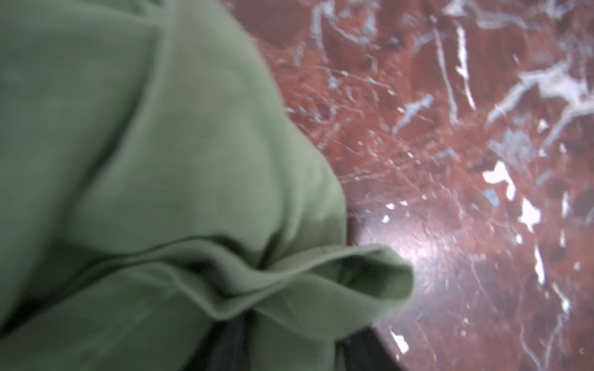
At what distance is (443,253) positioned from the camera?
99mm

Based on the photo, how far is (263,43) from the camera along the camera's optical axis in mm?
91

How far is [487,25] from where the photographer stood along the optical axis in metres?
0.090

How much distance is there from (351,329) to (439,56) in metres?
0.110

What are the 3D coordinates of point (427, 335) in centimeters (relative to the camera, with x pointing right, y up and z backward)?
(6.5, -6.9, -10.2)

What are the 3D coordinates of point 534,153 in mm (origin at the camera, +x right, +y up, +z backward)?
(109, 13, -95)

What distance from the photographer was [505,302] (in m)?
0.101

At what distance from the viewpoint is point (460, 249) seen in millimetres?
99

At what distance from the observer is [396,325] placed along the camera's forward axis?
10.2cm

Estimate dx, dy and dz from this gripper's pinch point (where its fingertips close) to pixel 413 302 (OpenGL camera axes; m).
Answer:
(0.058, -0.003, -0.007)

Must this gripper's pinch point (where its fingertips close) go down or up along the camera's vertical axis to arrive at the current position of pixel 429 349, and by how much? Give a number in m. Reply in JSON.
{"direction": "down", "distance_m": 0.025}

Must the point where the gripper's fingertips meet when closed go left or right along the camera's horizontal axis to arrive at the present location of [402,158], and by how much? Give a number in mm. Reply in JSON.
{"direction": "right", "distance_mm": 49}

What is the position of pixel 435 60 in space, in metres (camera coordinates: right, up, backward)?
(0.061, 0.051, -0.091)

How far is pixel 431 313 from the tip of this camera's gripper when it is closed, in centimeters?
6.8

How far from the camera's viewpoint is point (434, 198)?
0.097 metres

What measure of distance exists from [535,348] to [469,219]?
7.2 cm

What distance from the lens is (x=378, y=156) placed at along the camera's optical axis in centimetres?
9.5

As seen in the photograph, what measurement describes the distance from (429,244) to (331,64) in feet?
0.294

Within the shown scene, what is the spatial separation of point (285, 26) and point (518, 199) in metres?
0.129

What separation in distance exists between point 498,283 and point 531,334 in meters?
0.031

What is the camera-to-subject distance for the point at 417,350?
103 millimetres
